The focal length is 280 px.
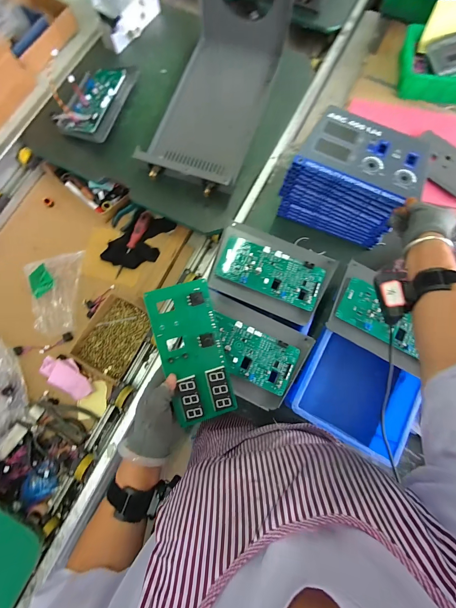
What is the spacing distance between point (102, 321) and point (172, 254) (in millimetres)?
234

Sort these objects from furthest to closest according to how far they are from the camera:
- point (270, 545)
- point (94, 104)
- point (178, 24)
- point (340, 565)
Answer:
point (178, 24), point (94, 104), point (270, 545), point (340, 565)

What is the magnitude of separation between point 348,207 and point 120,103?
61.6 cm

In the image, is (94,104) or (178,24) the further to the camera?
(178,24)

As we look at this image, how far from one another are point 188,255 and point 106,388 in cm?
37.6

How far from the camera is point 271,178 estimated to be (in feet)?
2.24

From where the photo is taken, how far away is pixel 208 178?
63.5cm

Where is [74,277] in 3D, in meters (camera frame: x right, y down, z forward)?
(-0.376, -0.065, 0.689)

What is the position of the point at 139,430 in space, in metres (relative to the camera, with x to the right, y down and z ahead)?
(-0.113, 0.162, 0.361)

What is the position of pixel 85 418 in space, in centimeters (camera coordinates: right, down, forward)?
(-32.4, 26.0, 64.1)

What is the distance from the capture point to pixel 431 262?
0.37 metres

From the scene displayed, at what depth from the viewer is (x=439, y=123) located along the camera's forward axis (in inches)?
30.61

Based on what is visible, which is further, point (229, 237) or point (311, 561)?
point (229, 237)

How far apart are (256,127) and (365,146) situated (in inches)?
14.11

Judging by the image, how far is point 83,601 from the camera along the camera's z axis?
0.951 ft

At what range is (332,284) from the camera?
24.23 inches

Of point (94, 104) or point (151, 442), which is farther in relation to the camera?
point (94, 104)

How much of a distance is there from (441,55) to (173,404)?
3.550 ft

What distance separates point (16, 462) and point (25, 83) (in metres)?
0.91

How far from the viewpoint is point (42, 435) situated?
614 millimetres

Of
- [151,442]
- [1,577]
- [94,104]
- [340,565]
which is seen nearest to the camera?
[340,565]

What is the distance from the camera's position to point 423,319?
356mm

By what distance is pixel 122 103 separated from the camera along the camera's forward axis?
0.70 meters
